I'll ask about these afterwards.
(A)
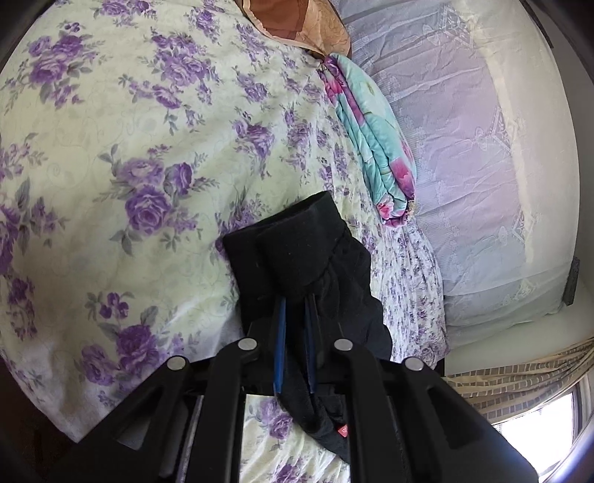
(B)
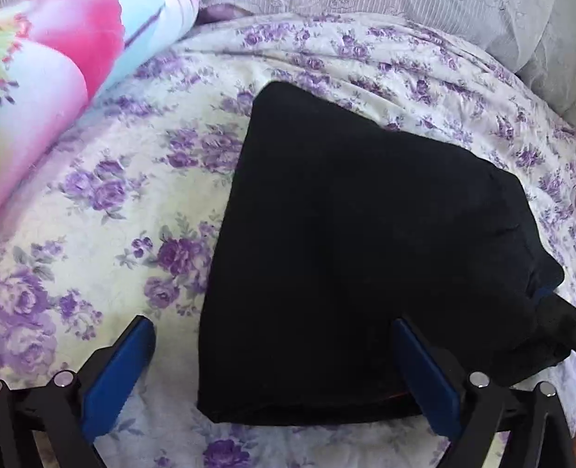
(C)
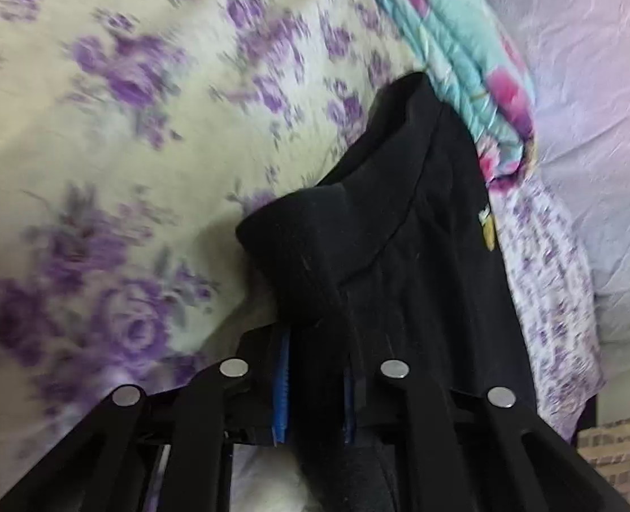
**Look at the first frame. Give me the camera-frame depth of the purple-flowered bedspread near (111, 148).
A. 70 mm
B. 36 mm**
A. 70 mm

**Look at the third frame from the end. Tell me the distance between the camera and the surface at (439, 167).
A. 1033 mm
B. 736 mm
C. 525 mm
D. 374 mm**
B. 736 mm

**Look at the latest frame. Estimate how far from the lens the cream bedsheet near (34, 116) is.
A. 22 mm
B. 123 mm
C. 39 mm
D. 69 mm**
D. 69 mm

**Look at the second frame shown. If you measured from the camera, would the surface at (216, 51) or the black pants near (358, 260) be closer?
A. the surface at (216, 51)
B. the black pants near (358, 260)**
B. the black pants near (358, 260)

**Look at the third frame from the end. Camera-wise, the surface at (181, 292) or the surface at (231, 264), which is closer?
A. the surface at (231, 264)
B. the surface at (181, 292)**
B. the surface at (181, 292)

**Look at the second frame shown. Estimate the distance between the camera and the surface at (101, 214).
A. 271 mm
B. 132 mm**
B. 132 mm

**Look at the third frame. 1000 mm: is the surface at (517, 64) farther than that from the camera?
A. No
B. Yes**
A. No

